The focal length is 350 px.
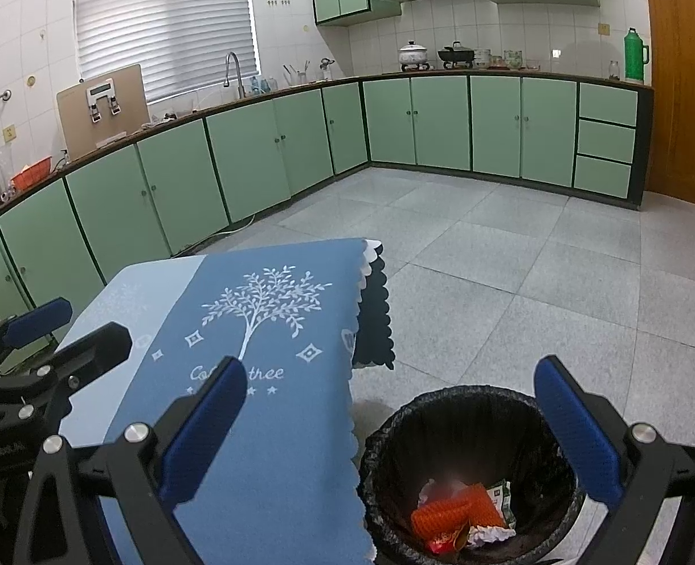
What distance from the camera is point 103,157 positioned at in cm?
135.0

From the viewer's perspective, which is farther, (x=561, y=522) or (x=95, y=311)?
(x=95, y=311)

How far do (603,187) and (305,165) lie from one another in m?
1.971

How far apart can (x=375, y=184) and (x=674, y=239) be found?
199.5 centimetres

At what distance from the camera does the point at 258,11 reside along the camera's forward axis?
207.5 cm

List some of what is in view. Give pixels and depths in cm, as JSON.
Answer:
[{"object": "glossy black plastic bag", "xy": [383, 460], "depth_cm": 50.1}, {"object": "bin", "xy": [473, 477], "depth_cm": 58.8}, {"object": "floor", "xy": [532, 289], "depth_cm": 118.3}, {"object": "trash", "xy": [460, 514], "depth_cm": 50.5}]

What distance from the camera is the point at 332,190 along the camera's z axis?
244.3 cm

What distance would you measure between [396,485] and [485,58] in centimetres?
236.0

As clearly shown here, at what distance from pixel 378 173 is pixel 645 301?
82.05 inches

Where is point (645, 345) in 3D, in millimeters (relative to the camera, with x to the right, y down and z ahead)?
(954, 226, 811)

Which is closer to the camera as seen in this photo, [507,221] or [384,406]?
[384,406]

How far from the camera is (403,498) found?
1.758ft

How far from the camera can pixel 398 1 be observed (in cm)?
221.6

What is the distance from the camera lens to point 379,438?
0.517 metres

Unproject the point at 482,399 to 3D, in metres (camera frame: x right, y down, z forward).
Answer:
(0.226, 0.204, 0.541)

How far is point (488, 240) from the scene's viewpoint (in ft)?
5.008

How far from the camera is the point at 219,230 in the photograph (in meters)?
2.007

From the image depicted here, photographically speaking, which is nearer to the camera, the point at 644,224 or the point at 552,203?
the point at 644,224
